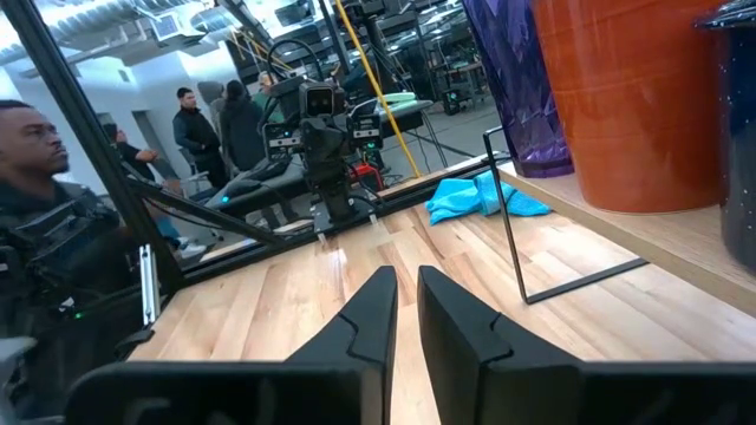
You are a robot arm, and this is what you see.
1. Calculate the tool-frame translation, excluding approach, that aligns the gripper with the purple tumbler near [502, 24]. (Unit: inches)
2.9 to the right / 3.4 up
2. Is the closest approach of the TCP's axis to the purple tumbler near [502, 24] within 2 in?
No.
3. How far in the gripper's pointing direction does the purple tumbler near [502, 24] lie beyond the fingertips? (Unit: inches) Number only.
7.4
